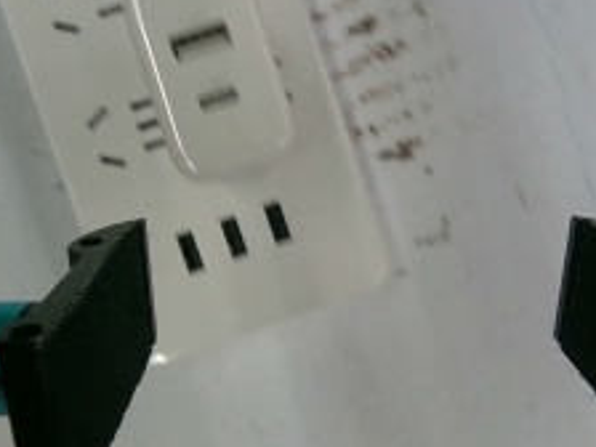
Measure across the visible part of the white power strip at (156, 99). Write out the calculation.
Actual size ≈ 8.4 cm
Opposite edges: (52, 136), (316, 44)
Apparent size = sqrt((316 - 52)^2 + (136 - 44)^2) = 280 px
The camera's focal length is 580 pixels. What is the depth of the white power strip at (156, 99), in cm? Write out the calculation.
Distance = focal length * actual size / apparent size = 580 * 8.4 / 280 = 17.4 cm
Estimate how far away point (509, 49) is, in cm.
20.6
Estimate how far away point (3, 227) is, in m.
0.202
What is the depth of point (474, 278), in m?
0.210
